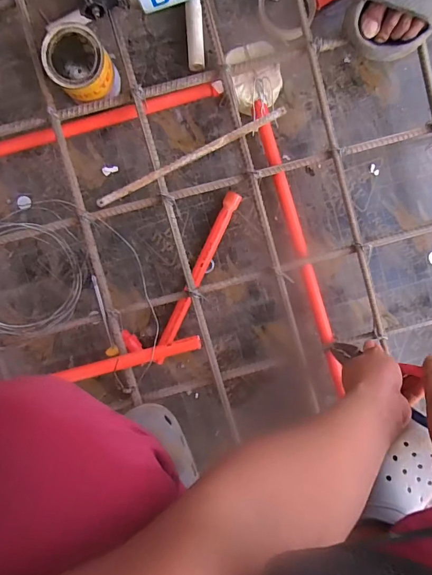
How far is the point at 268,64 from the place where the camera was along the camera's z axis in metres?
0.600

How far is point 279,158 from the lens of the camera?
62.7 cm

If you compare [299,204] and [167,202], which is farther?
[299,204]

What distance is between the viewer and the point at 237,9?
0.643 meters

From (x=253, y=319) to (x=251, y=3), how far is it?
52.5cm

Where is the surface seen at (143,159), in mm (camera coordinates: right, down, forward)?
(-122, -215, 654)

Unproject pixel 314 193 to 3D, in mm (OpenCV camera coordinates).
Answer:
(164, -157, 649)

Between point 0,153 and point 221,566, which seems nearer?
point 221,566

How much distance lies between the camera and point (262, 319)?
0.675 metres

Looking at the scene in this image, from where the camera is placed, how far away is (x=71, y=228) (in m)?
0.605

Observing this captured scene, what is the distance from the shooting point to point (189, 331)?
2.221 ft

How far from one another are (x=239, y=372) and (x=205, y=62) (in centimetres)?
50.9

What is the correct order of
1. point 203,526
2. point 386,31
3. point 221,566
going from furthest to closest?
point 386,31
point 203,526
point 221,566

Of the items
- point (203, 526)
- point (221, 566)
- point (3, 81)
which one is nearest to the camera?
point (221, 566)

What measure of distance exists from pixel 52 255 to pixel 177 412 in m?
0.346

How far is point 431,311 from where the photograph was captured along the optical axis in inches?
26.94

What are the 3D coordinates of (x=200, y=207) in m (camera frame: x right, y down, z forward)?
(-0.026, -0.136, 0.660)

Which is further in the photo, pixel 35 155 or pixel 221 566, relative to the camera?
pixel 35 155

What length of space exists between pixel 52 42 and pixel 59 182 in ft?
0.664

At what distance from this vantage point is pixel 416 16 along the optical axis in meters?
0.540

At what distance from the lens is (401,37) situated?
56.8 centimetres

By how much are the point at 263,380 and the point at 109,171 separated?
1.461 ft

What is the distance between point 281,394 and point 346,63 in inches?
22.23
